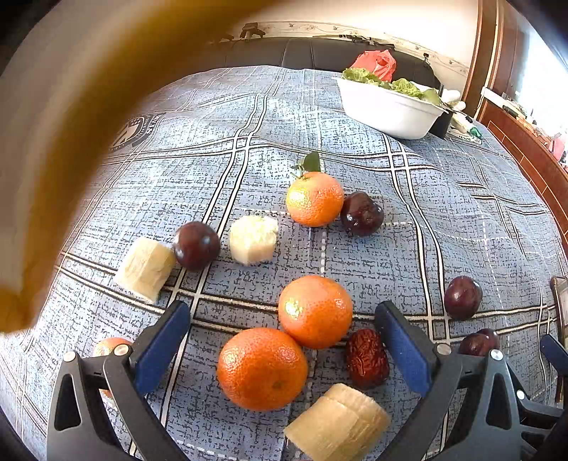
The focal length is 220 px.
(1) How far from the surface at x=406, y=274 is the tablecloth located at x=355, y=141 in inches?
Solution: 5.7
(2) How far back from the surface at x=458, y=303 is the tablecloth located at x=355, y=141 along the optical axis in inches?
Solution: 4.2
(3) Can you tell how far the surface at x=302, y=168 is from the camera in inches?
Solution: 5.3
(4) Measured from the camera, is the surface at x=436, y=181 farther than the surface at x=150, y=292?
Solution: Yes.
